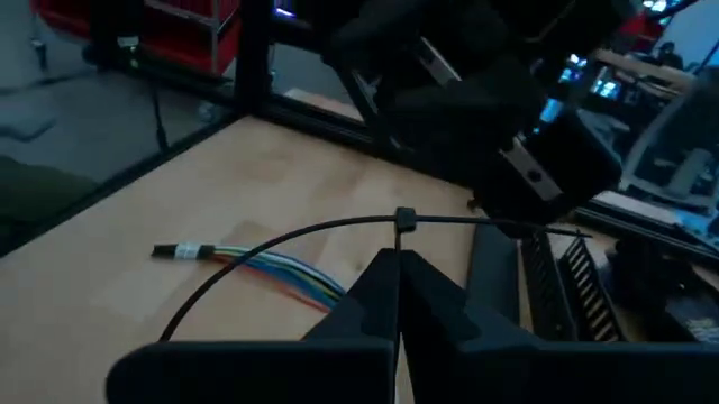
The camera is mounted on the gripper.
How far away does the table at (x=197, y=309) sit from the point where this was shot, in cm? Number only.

26.6

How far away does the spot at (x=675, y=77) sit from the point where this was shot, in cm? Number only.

195.5

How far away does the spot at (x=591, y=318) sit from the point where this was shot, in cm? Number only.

33.7

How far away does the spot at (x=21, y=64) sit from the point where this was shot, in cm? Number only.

188.0

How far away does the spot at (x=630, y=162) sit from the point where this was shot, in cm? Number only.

212.7

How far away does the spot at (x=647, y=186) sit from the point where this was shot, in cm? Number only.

204.5

